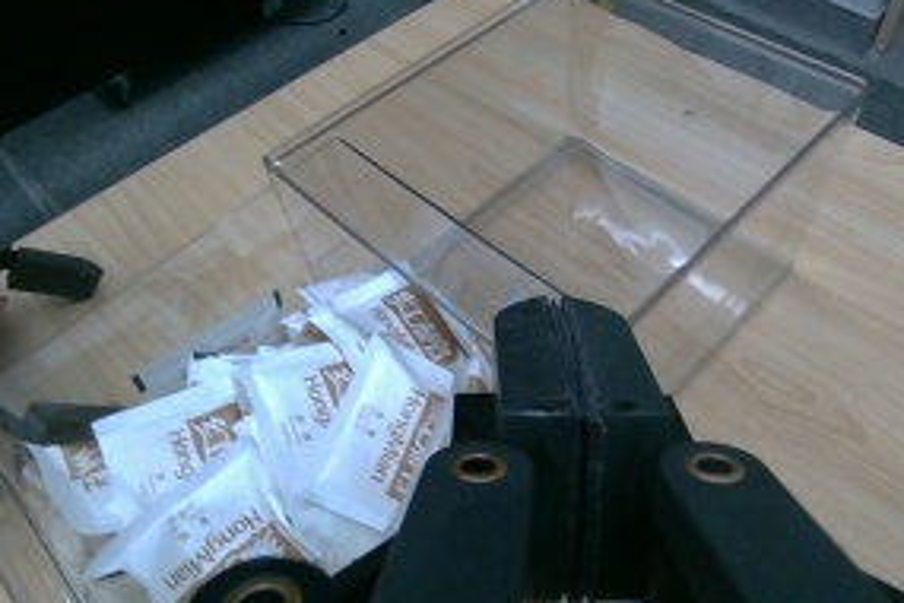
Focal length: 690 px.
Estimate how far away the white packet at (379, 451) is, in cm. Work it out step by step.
Actual size ~ 6.3 cm
Endpoints: (351, 515), (422, 359)
Size in pixels = sqrt((422 - 351)**2 + (515 - 359)**2) = 171 px
Depth = focal length * actual size / size in pixels = 690 * 6.3 / 171 = 25.4 cm
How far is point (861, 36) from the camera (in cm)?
136.8
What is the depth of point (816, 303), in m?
0.34
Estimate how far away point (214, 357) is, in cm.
28.2
